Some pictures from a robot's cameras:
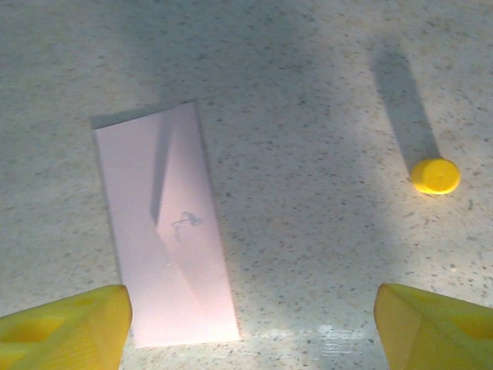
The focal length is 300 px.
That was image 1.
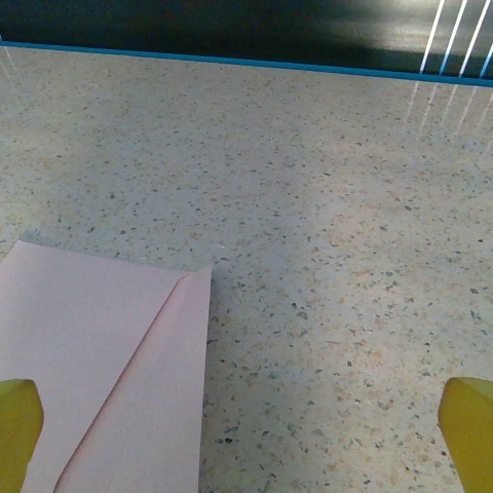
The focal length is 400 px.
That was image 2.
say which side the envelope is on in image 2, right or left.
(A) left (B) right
(A) left
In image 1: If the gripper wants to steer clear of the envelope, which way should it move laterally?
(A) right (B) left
(A) right
